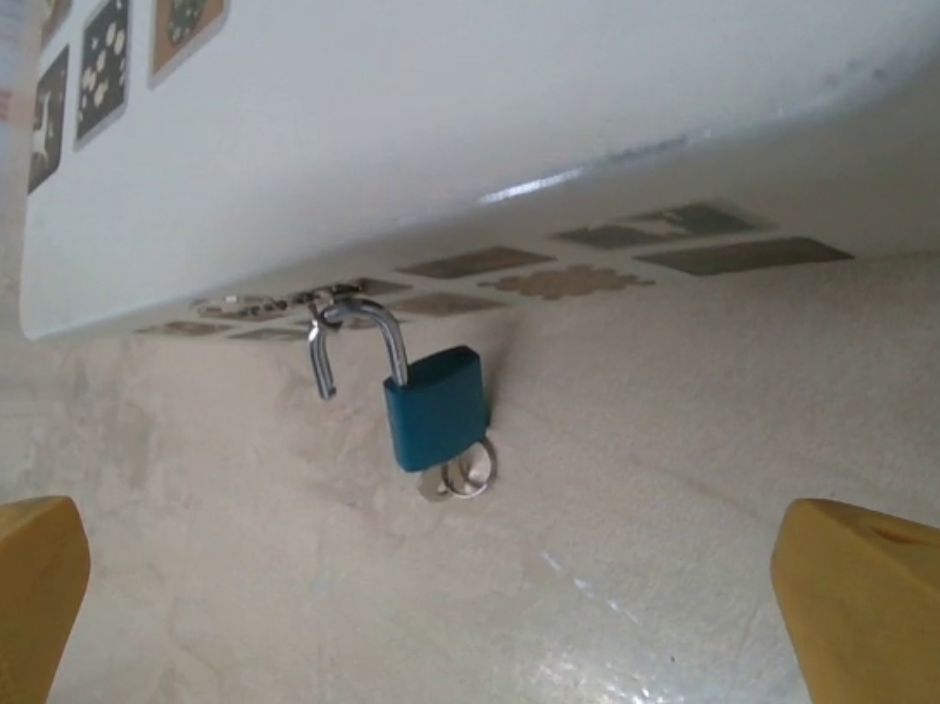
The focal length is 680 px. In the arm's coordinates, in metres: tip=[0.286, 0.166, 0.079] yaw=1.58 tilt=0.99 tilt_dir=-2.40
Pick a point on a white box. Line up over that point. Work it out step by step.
White box: at (445, 68)
Going straight down, the gripper lands at: (665, 497)
Error right in the picture ≈ 0.019 m (as if seen from straight overhead; perspective puts the point's pixel left of the landing spot)
Error up in the picture ≈ 0.056 m
Picture right, in the arm's axes = (cos(yaw), sin(yaw)) = (cos(1.58), sin(1.58)) = (-0.009, 1.000)
Picture up, in the arm's axes = (-sin(yaw), cos(yaw)) = (-1.000, -0.009)
Move = error right × picture right + error up × picture up = 0.019 × (-0.009, 1.000) + 0.056 × (-1.000, -0.009) = (-0.056, 0.018) m
Goal = tip + move = (0.286, 0.166) + (-0.056, 0.018) = (0.230, 0.184) m
Distance to move = √((-0.056)² + 0.018²) = 0.059 m
Already lined up (within 0.02 m)? 0.059 ≥ 0.02, so no
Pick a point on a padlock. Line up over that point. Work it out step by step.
Padlock: at (432, 409)
Going straight down, the gripper lands at: (665, 497)
Error right in the picture ≈ -0.046 m
Error up in the picture ≈ 0.018 m
Picture right, in the arm's axes = (cos(yaw), sin(yaw)) = (cos(1.58), sin(1.58)) = (-0.009, 1.000)
Picture up, in the arm's axes = (-sin(yaw), cos(yaw)) = (-1.000, -0.009)
Move = error right × picture right + error up × picture up = -0.046 × (-0.009, 1.000) + 0.018 × (-1.000, -0.009) = (-0.018, -0.046) m
Goal = tip + move = (0.286, 0.166) + (-0.018, -0.046) = (0.268, 0.120) m
Distance to move = √((-0.018)² + (-0.046)²) = 0.049 m
Already lined up (within 0.02 m)? 0.049 ≥ 0.02, so no
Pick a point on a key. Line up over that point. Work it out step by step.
Key: at (463, 473)
Going straight down, the gripper lands at: (665, 497)
Error right in the picture ≈ -0.058 m
Error up in the picture ≈ 0.003 m
Picture right, in the arm's axes = (cos(yaw), sin(yaw)) = (cos(1.58), sin(1.58)) = (-0.009, 1.000)
Picture up, in the arm's axes = (-sin(yaw), cos(yaw)) = (-1.000, -0.009)
Move = error right × picture right + error up × picture up = -0.058 × (-0.009, 1.000) + 0.003 × (-1.000, -0.009) = (-0.002, -0.058) m
Goal = tip + move = (0.286, 0.166) + (-0.002, -0.058) = (0.284, 0.108) m
Distance to move = √((-0.002)² + (-0.058)²) = 0.058 m
Already lined up (within 0.02 m)? 0.058 ≥ 0.02, so no
